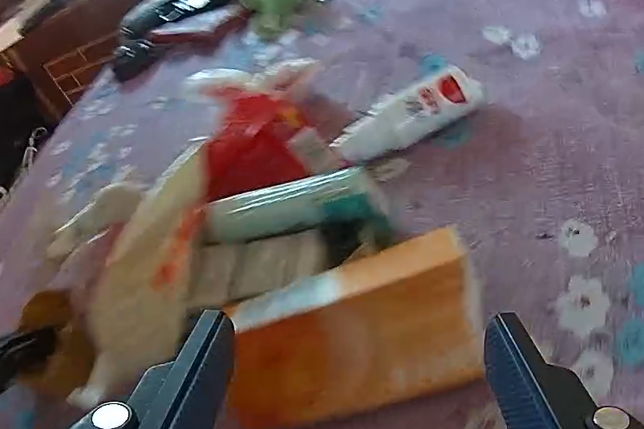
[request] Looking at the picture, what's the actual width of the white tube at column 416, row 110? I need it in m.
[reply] Around 0.032 m across.
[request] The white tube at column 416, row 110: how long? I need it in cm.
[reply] Roughly 9.3 cm at its longest.
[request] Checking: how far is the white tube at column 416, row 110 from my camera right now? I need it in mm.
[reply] About 280 mm from the camera.
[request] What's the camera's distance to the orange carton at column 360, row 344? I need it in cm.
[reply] That's 17.0 cm.
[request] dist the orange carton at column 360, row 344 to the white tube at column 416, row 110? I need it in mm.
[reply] Around 153 mm.
